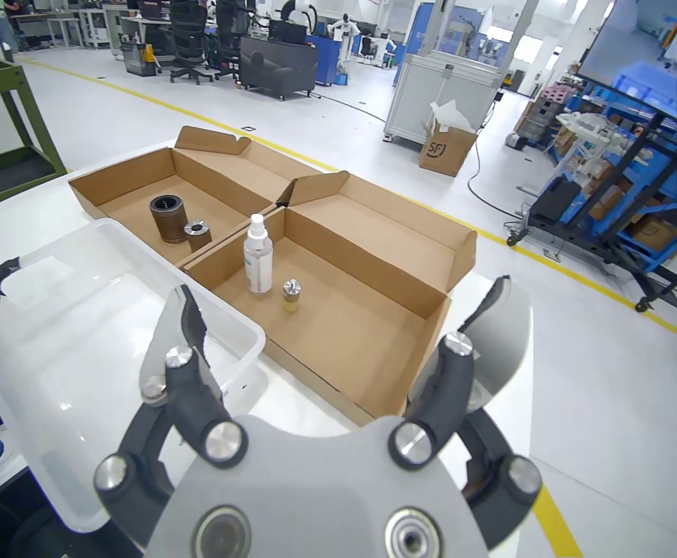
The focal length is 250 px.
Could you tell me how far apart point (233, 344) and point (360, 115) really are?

3.74 metres

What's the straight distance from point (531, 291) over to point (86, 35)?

They're about 6.84 metres apart.

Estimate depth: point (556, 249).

1.86 metres, roughly.

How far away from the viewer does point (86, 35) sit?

The camera is 3.55 metres from point (86, 35).

